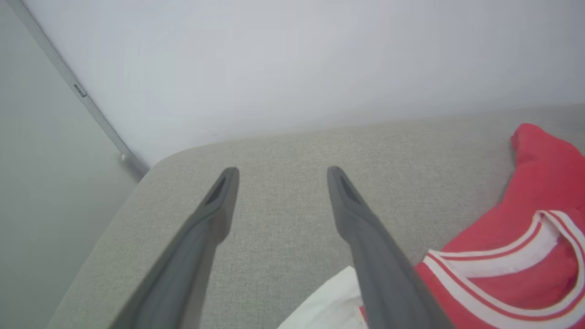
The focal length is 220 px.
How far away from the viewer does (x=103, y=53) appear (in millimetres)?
515

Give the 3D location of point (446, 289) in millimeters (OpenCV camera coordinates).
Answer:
(132, 111, 184)

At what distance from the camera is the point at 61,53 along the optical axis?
0.510m

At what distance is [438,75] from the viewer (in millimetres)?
533

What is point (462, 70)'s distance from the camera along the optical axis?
1.717ft

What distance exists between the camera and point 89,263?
29.0cm

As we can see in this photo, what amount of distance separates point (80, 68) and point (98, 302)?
22.92 inches

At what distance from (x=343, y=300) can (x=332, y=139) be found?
10.45 inches

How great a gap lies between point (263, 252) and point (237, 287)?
4.2 cm

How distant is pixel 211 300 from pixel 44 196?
0.526 metres

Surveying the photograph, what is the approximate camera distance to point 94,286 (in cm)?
25.6

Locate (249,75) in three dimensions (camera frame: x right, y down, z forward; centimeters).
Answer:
(-10.3, -20.4, 54.9)

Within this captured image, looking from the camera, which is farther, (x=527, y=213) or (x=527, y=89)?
(x=527, y=89)

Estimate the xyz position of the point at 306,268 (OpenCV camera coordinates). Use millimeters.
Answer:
(16, 112, 227)

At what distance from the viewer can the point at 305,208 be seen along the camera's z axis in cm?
28.6

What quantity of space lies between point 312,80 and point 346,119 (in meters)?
0.147

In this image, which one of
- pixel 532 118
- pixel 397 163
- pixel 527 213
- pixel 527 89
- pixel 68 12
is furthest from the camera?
pixel 527 89

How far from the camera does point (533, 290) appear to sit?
168 mm

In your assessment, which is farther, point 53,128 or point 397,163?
point 53,128

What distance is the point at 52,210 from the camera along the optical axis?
0.477 metres

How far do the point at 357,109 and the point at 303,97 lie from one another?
150 millimetres

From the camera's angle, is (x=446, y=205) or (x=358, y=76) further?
(x=358, y=76)

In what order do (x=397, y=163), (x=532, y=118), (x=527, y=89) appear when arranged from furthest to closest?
(x=527, y=89), (x=532, y=118), (x=397, y=163)
